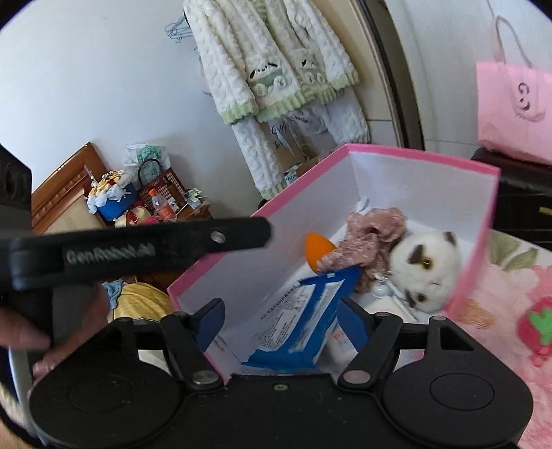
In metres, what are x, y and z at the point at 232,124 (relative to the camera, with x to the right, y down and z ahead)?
(-0.159, -0.398, 0.777)

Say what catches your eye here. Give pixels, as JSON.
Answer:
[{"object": "strawberry plush", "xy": [536, 328]}]

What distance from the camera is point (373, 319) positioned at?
0.331 feet

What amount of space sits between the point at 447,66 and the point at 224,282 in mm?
876

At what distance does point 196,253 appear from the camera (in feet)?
0.349

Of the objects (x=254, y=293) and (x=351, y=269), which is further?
(x=254, y=293)

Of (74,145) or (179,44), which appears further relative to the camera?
(179,44)

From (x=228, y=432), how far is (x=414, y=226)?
330 millimetres

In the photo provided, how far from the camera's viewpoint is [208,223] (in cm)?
11.5

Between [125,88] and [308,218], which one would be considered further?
[125,88]

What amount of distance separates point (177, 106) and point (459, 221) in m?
1.364

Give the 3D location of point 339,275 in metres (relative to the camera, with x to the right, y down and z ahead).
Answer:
(0.063, 0.032, 0.264)

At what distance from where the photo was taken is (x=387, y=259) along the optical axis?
261 millimetres

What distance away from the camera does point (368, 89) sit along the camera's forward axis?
90.4 cm

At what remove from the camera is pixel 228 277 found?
268mm

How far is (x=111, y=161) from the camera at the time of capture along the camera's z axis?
1053mm

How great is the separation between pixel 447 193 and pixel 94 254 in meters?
0.310

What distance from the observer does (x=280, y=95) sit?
76.3 centimetres
